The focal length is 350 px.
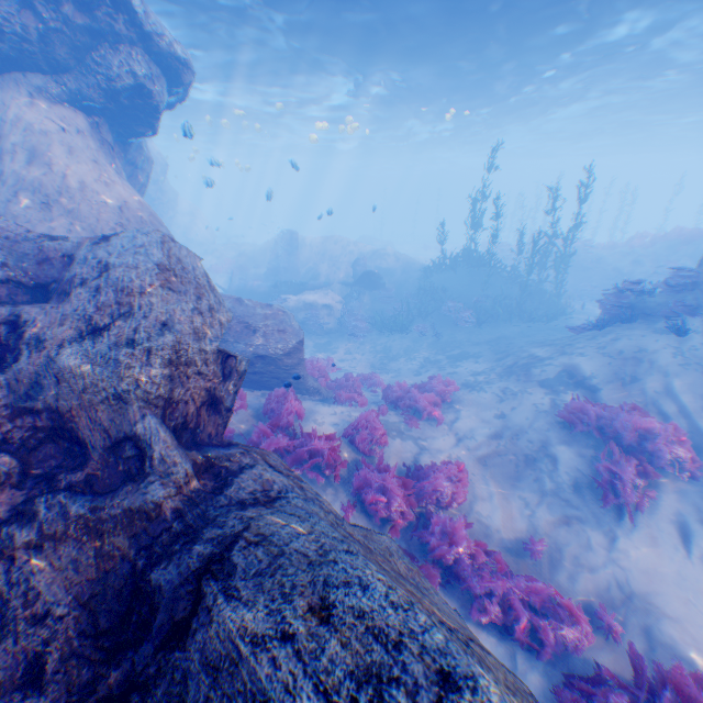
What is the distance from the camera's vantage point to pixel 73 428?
13.2 feet

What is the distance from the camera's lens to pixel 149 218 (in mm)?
10445

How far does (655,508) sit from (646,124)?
138ft

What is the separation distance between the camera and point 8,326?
4.46 m

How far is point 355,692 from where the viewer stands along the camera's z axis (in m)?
1.83

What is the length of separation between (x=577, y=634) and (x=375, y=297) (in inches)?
757

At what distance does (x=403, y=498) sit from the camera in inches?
273

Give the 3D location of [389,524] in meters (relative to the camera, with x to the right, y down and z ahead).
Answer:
(0.74, 3.36, 6.83)

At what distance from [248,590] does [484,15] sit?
65.6 ft

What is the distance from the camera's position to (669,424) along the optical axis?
813cm

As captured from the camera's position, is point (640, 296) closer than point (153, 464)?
No

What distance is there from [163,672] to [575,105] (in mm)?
37223

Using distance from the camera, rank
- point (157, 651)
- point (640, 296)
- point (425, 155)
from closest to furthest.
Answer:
point (157, 651) → point (640, 296) → point (425, 155)

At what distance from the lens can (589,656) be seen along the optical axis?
5.35m

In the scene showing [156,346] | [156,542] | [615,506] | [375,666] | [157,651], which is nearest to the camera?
[375,666]

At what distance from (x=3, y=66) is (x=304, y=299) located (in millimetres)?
13740

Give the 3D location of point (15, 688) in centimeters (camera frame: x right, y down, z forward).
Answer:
(-240, 241, 251)

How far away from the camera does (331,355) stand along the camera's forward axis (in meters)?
19.1

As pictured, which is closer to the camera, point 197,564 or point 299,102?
point 197,564

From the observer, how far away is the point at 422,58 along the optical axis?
719 inches

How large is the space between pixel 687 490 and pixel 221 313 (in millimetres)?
9947

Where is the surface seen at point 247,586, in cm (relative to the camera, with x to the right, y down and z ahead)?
(-73, 166, 248)
